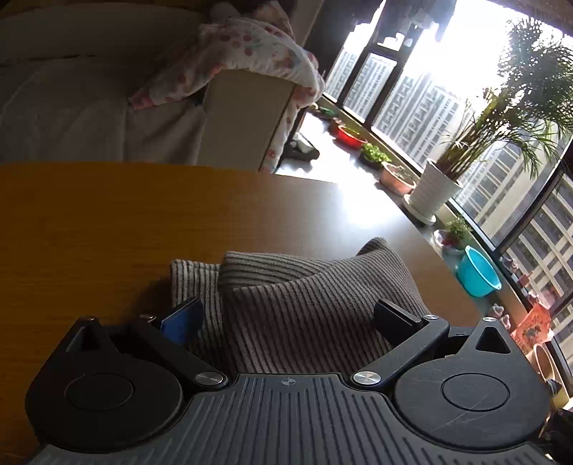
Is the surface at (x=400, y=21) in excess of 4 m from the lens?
nope
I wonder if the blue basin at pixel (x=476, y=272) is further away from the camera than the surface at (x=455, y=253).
nope
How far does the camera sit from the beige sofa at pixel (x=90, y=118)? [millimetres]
496 mm
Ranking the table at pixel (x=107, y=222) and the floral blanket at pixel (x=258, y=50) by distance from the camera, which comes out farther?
the floral blanket
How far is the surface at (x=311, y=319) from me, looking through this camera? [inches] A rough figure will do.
5 in
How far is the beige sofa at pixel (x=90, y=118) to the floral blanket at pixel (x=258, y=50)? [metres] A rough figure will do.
0.46 m
